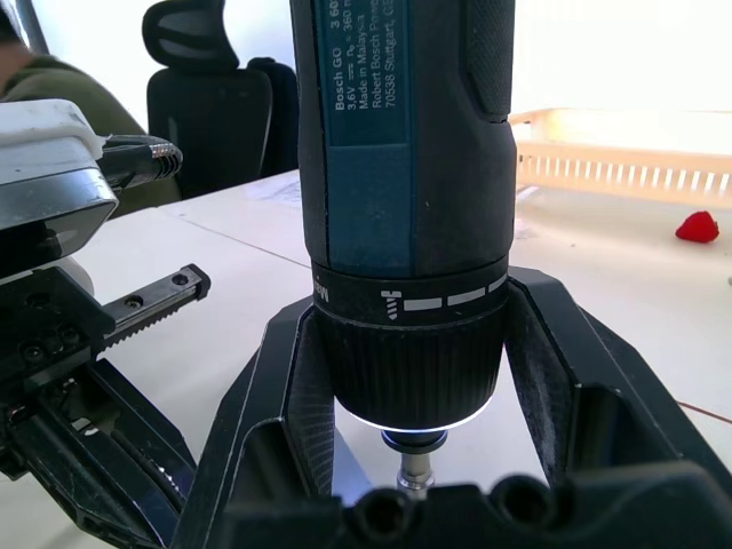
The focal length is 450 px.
Depth reading at the point at column 416, row 53?
[a] 62 millimetres [b] 115 millimetres
Answer:
a
How far do you reckon the point at column 486, row 287 is from the point at column 337, row 176?
[a] 62 millimetres [b] 124 millimetres [c] 31 millimetres
Answer:
c
What distance is there between the point at column 383, row 225 and the point at column 304, row 483?
[a] 28 millimetres [b] 19 millimetres [c] 40 millimetres
Answer:
c
I want to know how far the point at column 317, row 347 is from the camera.
[a] 85 millimetres [b] 57 millimetres
Answer:
a
What depth would a depth sensor at the camera report for the point at column 304, row 483?
[a] 127 millimetres [b] 65 millimetres
Answer:
b
